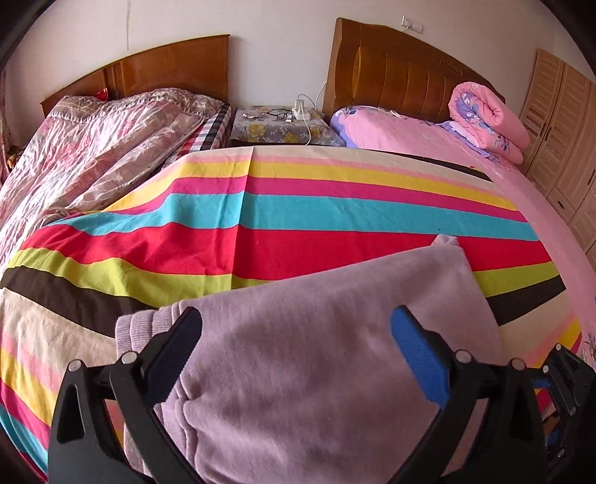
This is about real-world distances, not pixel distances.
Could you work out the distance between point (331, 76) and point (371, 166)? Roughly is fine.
45 inches.
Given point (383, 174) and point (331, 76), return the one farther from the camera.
Point (331, 76).
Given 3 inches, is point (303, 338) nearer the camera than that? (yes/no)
No.
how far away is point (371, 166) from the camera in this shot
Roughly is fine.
15 inches.
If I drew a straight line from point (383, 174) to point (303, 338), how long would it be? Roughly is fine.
13 inches.
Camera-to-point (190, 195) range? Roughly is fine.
11 inches.
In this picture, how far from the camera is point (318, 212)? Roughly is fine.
11 inches.
